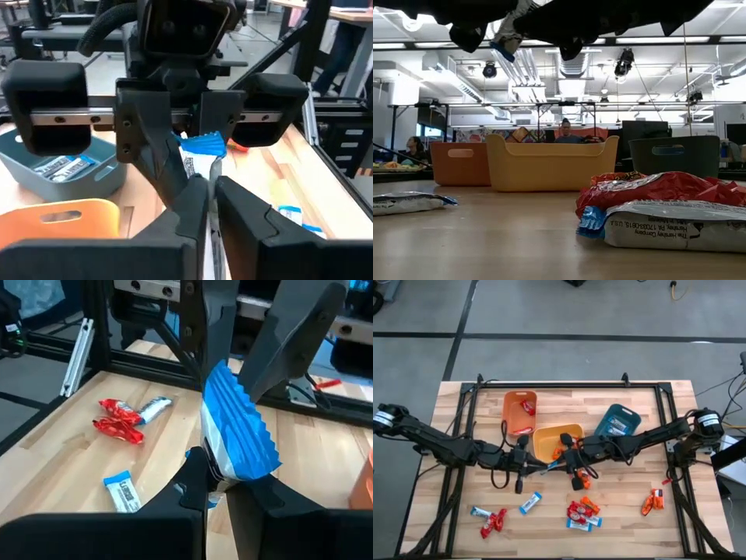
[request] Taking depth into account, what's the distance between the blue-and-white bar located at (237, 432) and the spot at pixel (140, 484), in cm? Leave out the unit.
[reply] 28.1
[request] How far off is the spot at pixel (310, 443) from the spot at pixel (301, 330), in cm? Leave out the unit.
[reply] 34.6
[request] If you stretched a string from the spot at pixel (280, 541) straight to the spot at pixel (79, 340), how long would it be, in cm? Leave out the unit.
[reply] 51.8
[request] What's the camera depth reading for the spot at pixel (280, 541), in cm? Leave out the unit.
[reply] 5.1
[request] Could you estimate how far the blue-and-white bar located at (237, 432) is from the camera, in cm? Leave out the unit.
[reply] 7.3
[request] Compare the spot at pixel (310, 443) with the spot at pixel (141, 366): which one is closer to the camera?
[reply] spot at pixel (310, 443)
